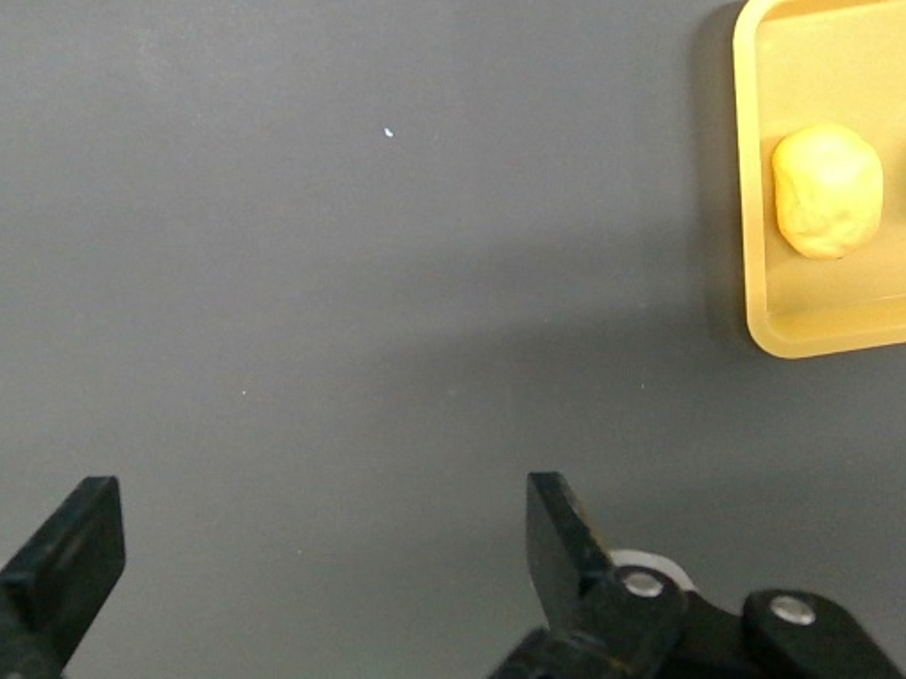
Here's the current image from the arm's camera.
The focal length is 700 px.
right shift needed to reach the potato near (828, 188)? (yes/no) yes
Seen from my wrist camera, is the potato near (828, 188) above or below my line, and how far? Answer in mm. 82 up
